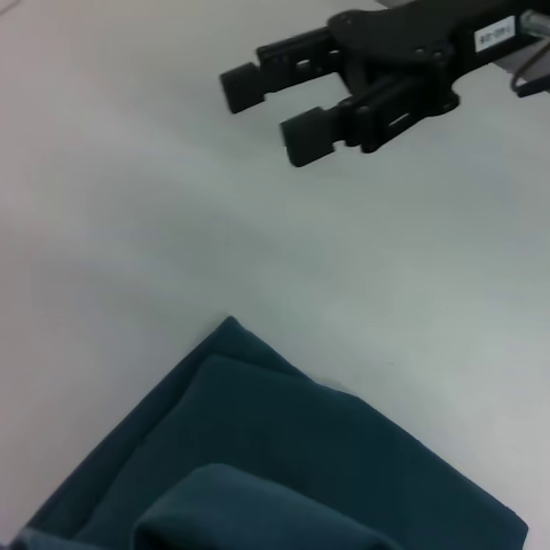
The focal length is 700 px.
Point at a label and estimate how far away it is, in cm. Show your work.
Pixel: (501, 31)
Endpoints: (476, 42), (515, 25)
Span in the image = sqrt((515 - 476)^2 + (42 - 25)^2) = 43 px
True span: about 2.0 cm
Distance = focal length * true span / span in the image = 700 * 2.0 / 43 = 32.6 cm
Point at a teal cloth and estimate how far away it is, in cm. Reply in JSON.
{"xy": [234, 407], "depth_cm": 40.6}
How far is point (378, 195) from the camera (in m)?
0.55
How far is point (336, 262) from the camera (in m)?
0.50
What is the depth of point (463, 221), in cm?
55.2
